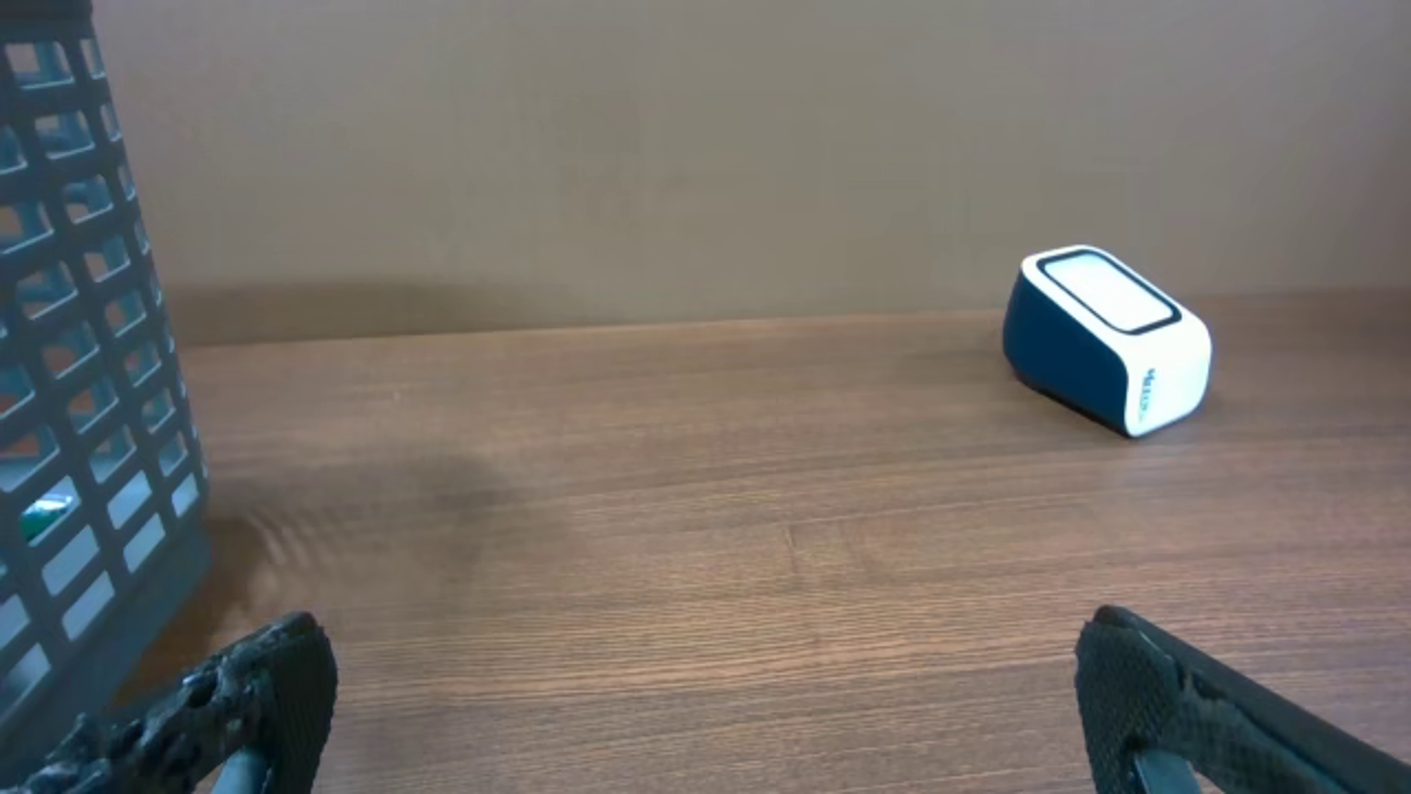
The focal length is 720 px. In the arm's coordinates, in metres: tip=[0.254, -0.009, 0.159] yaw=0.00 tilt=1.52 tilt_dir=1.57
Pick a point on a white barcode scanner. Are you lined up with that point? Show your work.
White barcode scanner: pixel (1105, 340)
Where the gripper would land if it went straight down: below the picture
Gap right in the picture ≈ 0.251 m
Gap up in the picture ≈ 0.344 m
Picture right, in the arm's axes = (cos(yaw), sin(yaw)) = (cos(0.00), sin(0.00)) = (1.000, 0.000)
Picture up, in the arm's axes = (-sin(yaw), cos(yaw)) = (0.000, 1.000)
Move = gap right × picture right + gap up × picture up = 0.251 × (1.000, 0.000) + 0.344 × (0.000, 1.000) = (0.251, 0.344) m
Target = tip + move = (0.254, -0.009) + (0.251, 0.344) = (0.505, 0.335) m
Length of the move = √(0.251² + 0.344²) = 0.426 m
Lined up (within 0.02 m)? 0.426 ≥ 0.02, so no
